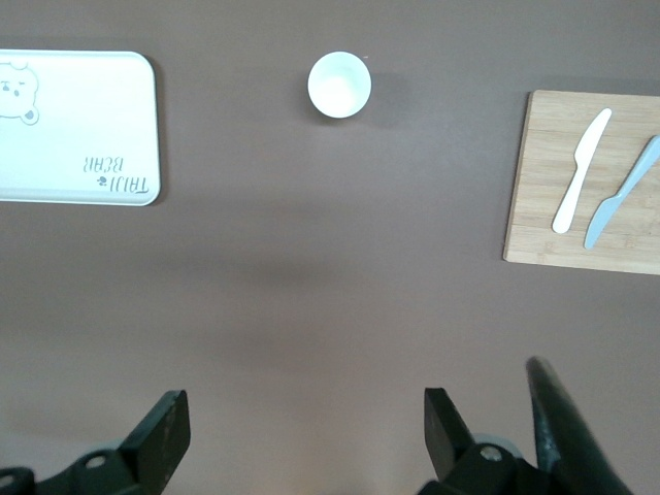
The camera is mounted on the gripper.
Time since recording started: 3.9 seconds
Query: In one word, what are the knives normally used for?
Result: Cutting
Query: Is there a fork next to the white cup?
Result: No, there isn't.
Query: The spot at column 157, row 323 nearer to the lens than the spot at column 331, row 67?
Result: No.
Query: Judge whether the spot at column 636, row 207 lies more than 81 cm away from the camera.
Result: No.
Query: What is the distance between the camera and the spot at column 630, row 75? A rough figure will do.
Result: 53 cm.
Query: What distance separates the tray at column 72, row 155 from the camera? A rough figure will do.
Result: 61 cm.
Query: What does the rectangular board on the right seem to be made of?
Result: It seems to be made of wood.
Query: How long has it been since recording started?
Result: 3.9 seconds
